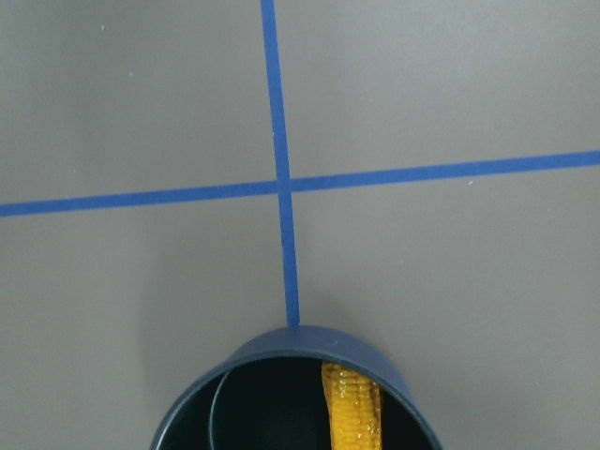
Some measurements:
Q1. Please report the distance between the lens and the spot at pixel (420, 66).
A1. Its depth is about 12.5 in.

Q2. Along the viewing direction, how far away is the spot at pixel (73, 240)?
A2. The depth is 13.7 in.

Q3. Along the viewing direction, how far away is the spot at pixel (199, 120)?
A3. Somewhere near 13.2 in.

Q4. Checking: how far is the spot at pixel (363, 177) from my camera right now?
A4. Roughly 12.7 in.

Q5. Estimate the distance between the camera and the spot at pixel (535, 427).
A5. It's 12.2 in away.

